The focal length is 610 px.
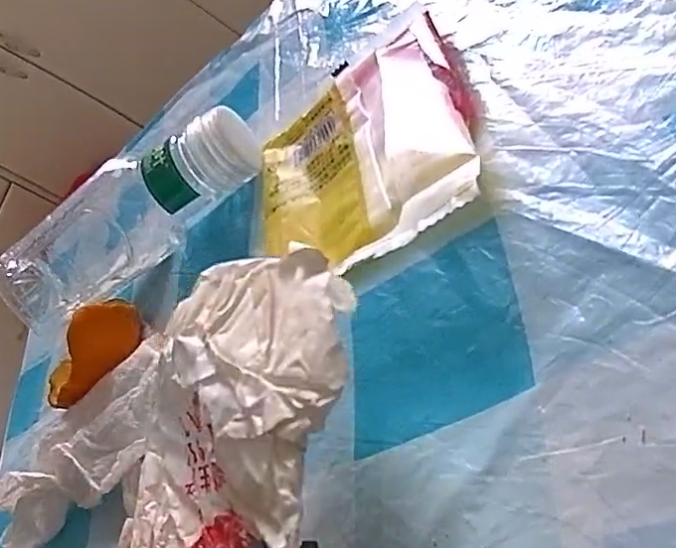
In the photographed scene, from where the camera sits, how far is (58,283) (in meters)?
0.308

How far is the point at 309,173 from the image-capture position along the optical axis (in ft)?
0.806

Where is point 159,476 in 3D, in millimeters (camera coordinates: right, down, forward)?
(-52, 58, 164)

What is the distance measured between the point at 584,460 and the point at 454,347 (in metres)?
0.049

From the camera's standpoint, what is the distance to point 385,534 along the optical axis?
5.41 inches

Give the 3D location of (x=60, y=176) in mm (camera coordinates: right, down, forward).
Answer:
(-745, -298, 1548)

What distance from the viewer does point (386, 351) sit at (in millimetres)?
171

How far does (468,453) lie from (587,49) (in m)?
0.129

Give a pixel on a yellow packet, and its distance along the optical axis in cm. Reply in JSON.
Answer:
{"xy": [365, 164], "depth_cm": 21.4}

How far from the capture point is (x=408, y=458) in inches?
5.72

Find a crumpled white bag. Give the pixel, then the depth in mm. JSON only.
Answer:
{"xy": [255, 382], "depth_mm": 128}

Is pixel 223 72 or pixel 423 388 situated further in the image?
pixel 223 72

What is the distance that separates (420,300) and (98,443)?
160 mm

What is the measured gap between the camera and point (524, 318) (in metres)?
0.142

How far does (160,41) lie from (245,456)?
134.6 cm

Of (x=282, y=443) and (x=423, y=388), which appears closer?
(x=282, y=443)

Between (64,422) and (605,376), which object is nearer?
(605,376)

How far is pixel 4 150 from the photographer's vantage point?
57.50 inches

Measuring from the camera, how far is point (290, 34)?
0.355m
